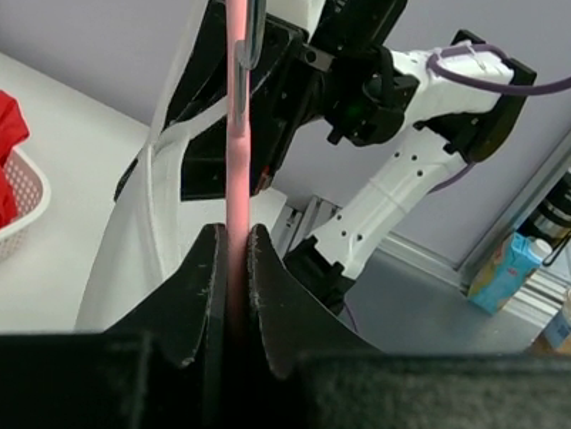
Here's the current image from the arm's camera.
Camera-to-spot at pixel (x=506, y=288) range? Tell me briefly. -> The camera is 0.921 metres from the spot at pixel (x=506, y=288).
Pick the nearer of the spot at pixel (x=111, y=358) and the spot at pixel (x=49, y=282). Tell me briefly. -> Should be the spot at pixel (x=111, y=358).
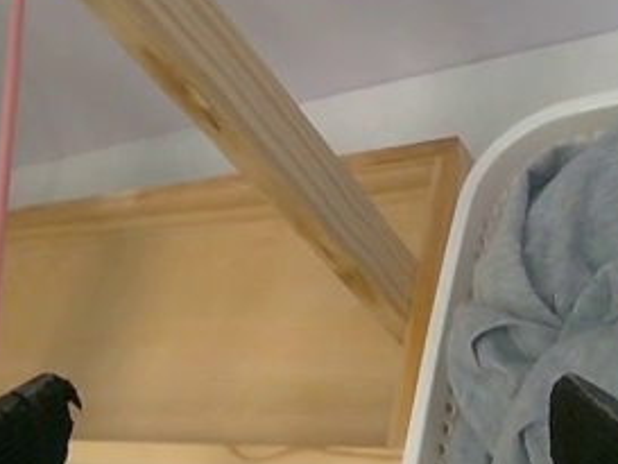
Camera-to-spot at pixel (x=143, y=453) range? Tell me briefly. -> The camera is 0.584 metres from the spot at pixel (x=143, y=453).
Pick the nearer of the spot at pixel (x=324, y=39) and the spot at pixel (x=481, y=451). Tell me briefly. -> Should be the spot at pixel (x=481, y=451).
